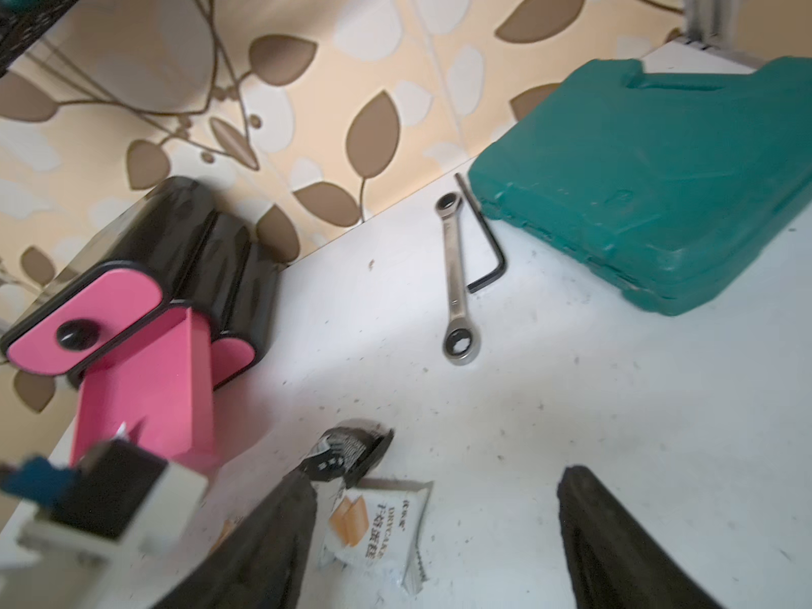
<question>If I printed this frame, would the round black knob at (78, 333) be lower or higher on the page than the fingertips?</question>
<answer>The round black knob at (78, 333) is higher in the frame.</answer>
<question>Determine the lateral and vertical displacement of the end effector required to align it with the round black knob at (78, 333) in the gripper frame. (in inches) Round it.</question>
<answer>You'd move 14 in to the left and 4 in down.</answer>
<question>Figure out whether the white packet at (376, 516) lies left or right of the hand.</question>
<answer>I'd say left.</answer>
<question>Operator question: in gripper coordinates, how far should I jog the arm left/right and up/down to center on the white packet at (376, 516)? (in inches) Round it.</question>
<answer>In the tool frame, pointing the fingers straight at the white packet at (376, 516) calls for a shift of 2 in to the left and 6 in down.</answer>
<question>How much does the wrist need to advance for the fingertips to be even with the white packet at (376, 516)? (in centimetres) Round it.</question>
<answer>Looks like 9 cm.</answer>
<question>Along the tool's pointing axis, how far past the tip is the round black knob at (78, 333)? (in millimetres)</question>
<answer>Approx. 231 mm.</answer>
